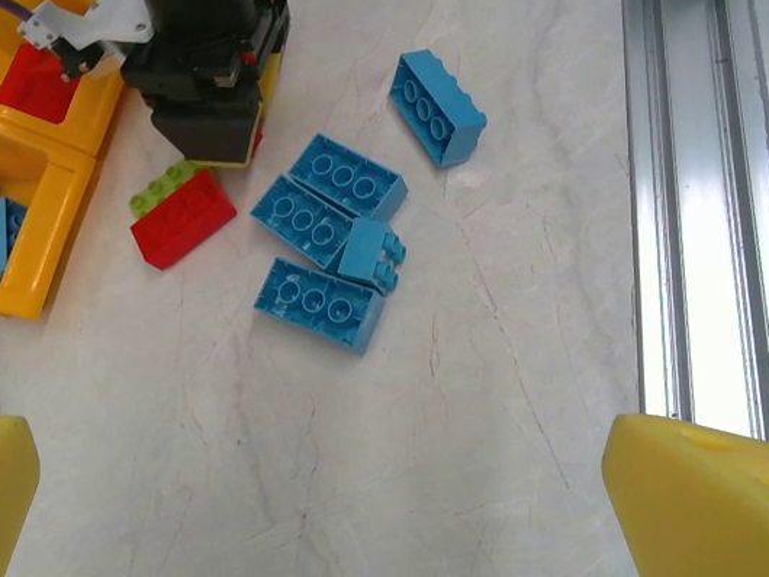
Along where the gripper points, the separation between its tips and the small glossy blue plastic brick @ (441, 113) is 242 mm.
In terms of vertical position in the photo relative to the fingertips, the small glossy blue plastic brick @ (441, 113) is further up.
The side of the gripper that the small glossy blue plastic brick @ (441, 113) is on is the right.
